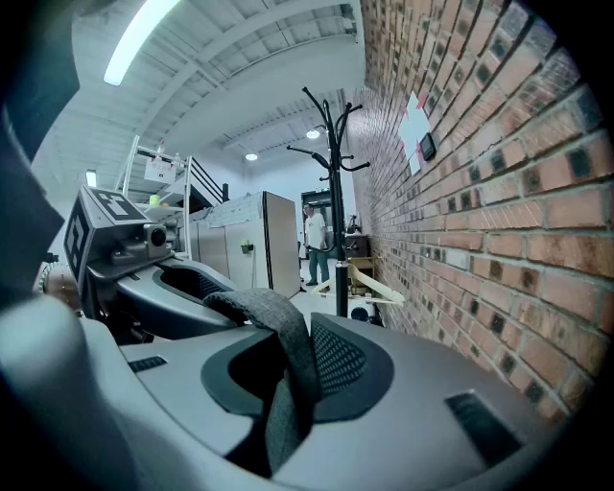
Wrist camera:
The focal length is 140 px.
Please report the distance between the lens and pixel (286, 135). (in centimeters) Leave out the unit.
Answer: 433
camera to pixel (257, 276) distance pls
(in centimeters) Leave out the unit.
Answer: 200
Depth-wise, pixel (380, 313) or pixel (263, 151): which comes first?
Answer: pixel (380, 313)
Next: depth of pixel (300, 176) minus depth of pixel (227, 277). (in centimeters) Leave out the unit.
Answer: 268
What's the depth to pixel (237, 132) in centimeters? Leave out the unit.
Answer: 376
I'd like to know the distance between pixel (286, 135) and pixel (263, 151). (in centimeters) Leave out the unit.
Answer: 129
